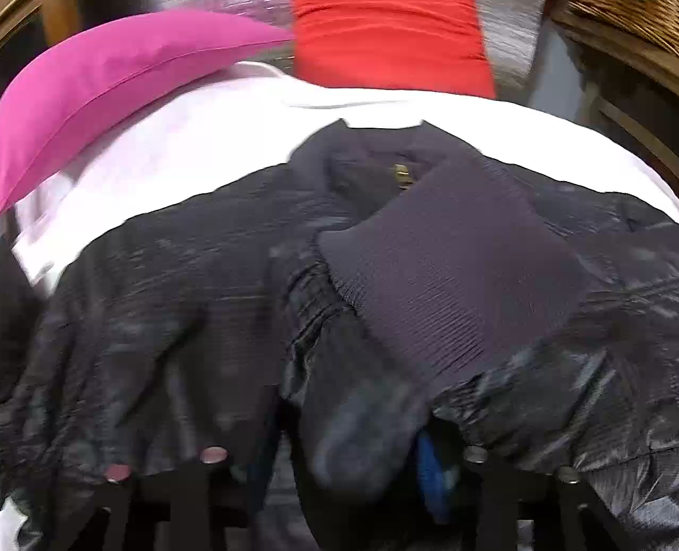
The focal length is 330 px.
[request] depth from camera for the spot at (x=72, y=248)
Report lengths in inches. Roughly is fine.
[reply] ~9 in
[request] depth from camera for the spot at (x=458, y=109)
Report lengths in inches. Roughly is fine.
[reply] ~14 in
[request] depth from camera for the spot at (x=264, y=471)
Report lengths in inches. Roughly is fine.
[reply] ~3 in
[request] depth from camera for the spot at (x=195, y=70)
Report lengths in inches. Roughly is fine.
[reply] ~12 in
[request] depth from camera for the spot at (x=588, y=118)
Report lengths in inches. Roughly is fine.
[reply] ~28 in
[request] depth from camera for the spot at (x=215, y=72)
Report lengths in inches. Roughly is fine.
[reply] ~14 in
